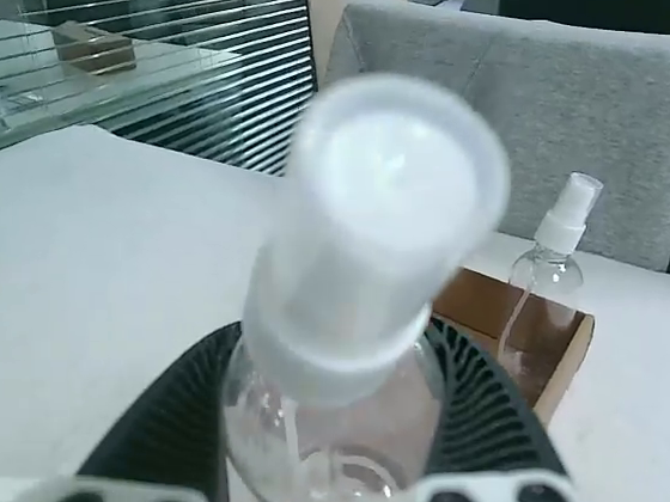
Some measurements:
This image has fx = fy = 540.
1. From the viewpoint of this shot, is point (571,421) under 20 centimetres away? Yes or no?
no
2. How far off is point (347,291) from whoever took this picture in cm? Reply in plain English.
Point (347,291) lies at roughly 8.2 centimetres from the camera.
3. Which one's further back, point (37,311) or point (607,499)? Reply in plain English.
Of point (37,311) and point (607,499), the one sitting further away is point (37,311).
